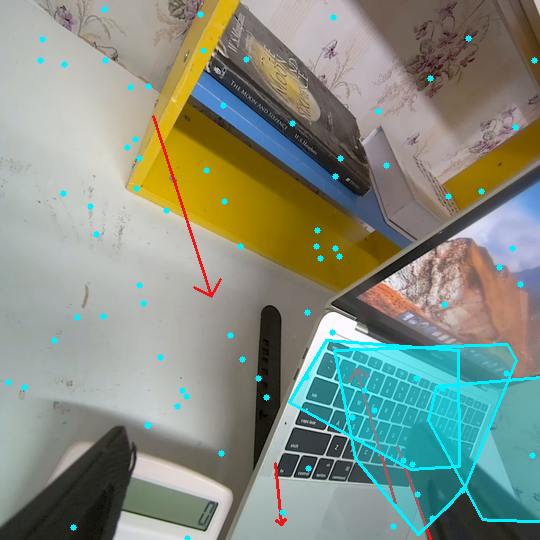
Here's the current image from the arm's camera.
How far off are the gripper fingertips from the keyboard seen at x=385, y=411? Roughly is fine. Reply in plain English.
The gap from the gripper tips to the keyboard seen at x=385, y=411 is around 20 centimeters.

